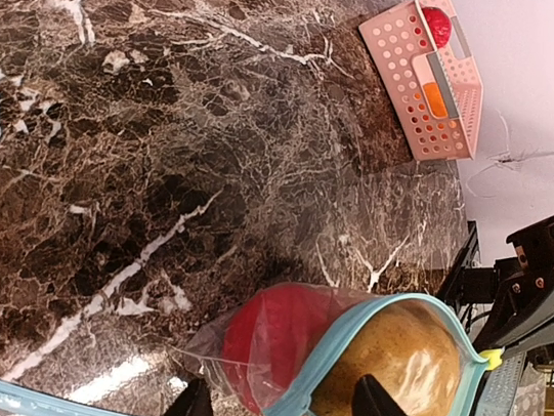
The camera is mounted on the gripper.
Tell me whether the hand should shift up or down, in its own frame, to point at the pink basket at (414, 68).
up
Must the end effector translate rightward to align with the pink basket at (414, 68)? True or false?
true
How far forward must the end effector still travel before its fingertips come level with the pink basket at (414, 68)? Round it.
33 cm
